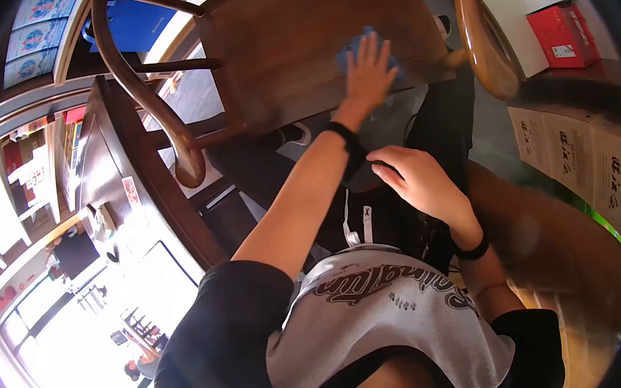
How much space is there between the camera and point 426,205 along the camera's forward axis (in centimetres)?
25.6

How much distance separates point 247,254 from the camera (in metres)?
0.211

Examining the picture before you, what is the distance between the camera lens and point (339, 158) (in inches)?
12.66

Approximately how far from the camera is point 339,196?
0.453m

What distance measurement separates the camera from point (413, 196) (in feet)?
0.867

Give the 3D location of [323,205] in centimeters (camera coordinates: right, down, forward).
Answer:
(1.7, 1.5, 29.3)

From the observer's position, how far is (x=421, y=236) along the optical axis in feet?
1.117

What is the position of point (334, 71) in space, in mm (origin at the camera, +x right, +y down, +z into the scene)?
(55, -271, 450)

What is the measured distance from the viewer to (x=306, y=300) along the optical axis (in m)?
0.199

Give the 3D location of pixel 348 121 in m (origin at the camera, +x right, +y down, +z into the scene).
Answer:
(0.060, -0.115, 0.346)

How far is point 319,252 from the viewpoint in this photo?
1.229 ft

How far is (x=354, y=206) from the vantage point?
0.410 metres
